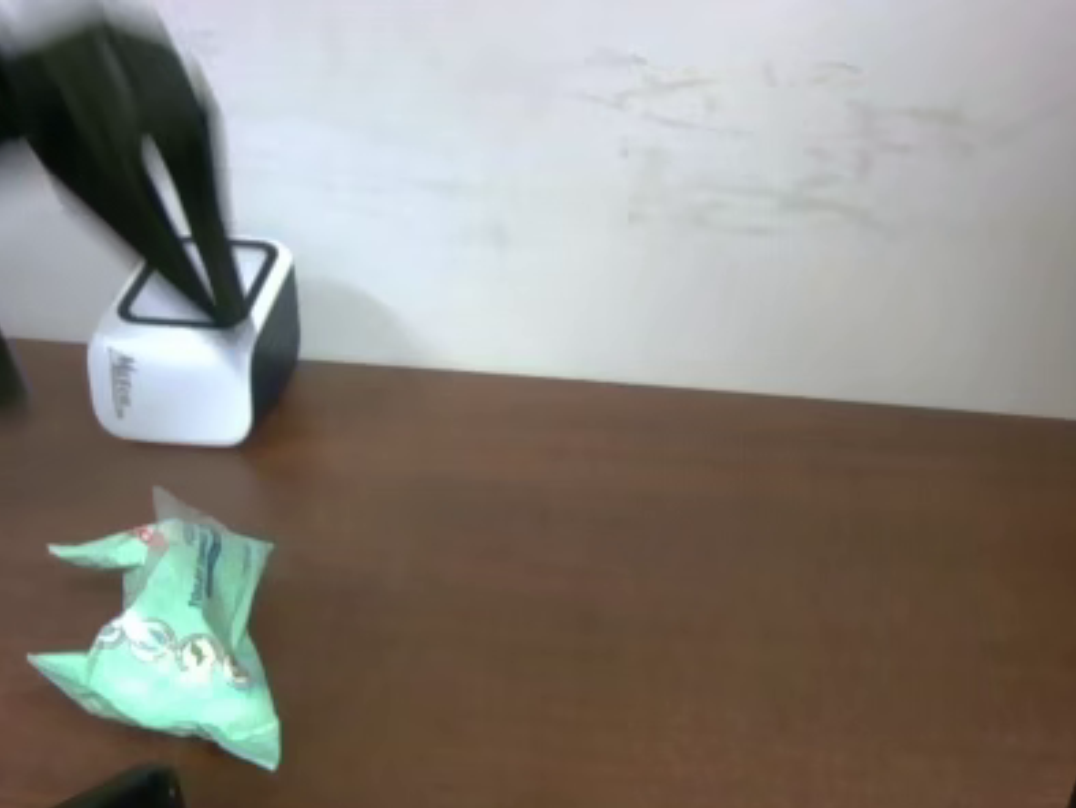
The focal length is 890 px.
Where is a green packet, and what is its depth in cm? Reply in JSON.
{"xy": [170, 670], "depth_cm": 29.7}
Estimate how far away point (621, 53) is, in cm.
52.7
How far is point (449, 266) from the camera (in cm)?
59.4
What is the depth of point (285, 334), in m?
0.55
